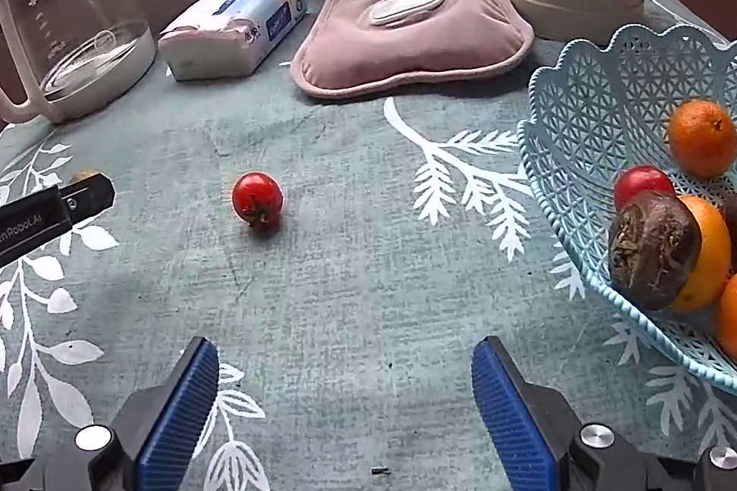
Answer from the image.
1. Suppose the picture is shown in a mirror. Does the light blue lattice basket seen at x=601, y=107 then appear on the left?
Yes
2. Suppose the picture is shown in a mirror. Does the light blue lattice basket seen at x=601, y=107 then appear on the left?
Yes
